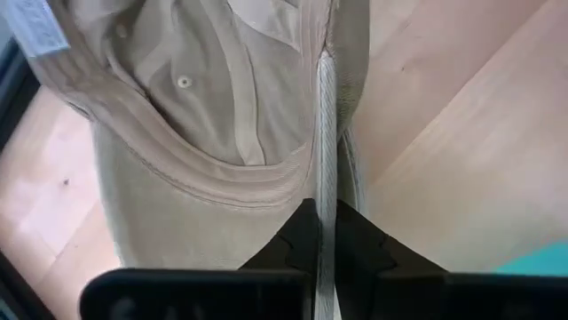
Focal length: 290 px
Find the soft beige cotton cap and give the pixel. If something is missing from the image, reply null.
<195, 116>
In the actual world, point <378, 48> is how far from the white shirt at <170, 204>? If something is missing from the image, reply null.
null
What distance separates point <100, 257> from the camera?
8 inches
